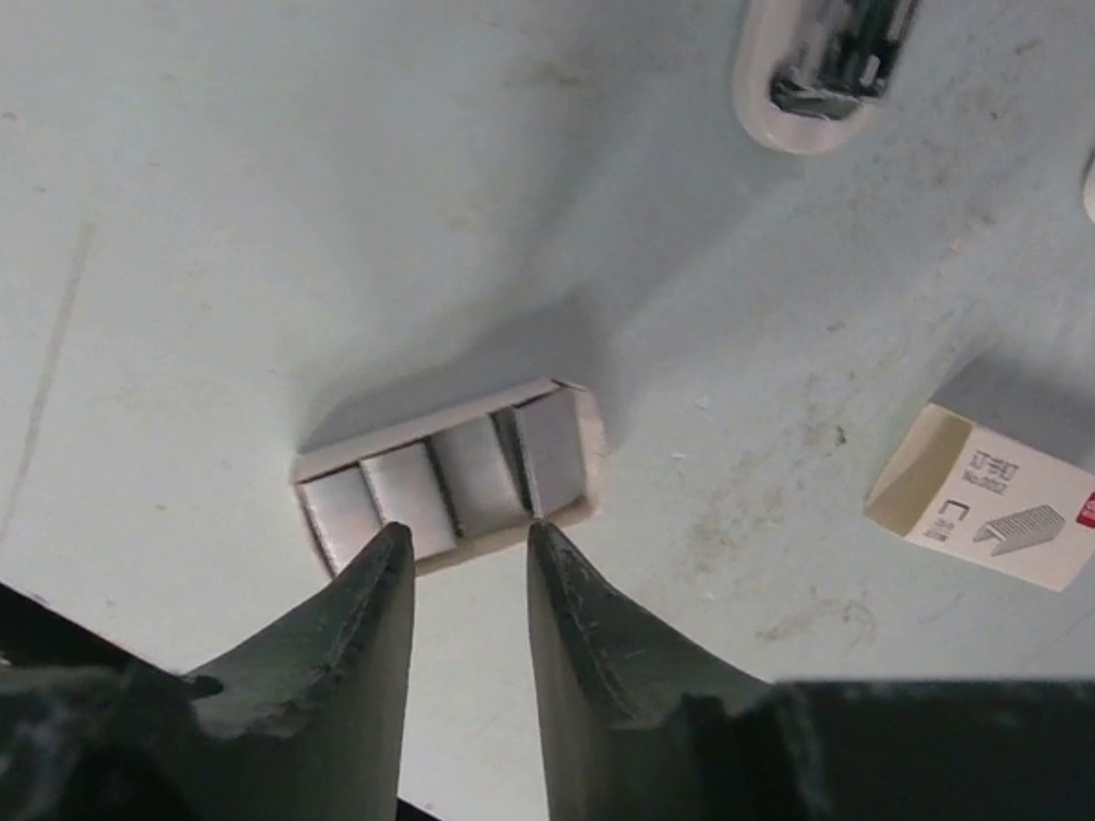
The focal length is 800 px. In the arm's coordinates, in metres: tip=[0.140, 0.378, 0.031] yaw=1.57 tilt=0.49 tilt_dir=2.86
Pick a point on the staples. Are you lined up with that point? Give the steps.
Staples: at (448, 477)
Going straight down, the gripper lands at: (458, 507)
Offset right in the image: about -0.002 m
Offset up in the image: about 0.006 m
Image right, in the arm's axes = (cos(yaw), sin(yaw)) = (cos(1.57), sin(1.57)) = (0.001, 1.000)
Image up, in the arm's axes = (-sin(yaw), cos(yaw)) = (-1.000, 0.001)
Move = offset right * image right + offset up * image up = -0.002 * (0.001, 1.000) + 0.006 * (-1.000, 0.001) = (-0.006, -0.002) m
Goal = tip + move = (0.140, 0.378) + (-0.006, -0.002) = (0.134, 0.376) m
Length of the move = sqrt((-0.006)^2 + (-0.002)^2) = 0.006 m
Lined up (within 0.02 m)? 0.006 < 0.02, so yes
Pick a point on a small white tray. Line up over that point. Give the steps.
Small white tray: at (317, 461)
Going straight down, the gripper lands at: (458, 507)
Offset right in the image: about -0.027 m
Offset up in the image: about 0.009 m
Image right, in the arm's axes = (cos(yaw), sin(yaw)) = (cos(1.57), sin(1.57)) = (0.001, 1.000)
Image up, in the arm's axes = (-sin(yaw), cos(yaw)) = (-1.000, 0.001)
Move = offset right * image right + offset up * image up = -0.027 * (0.001, 1.000) + 0.009 * (-1.000, 0.001) = (-0.009, -0.027) m
Goal = tip + move = (0.140, 0.378) + (-0.009, -0.027) = (0.131, 0.351) m
Length of the move = sqrt((-0.009)^2 + (-0.027)^2) = 0.028 m
Lined up already (within 0.02 m)? 0.028 >= 0.02, so no
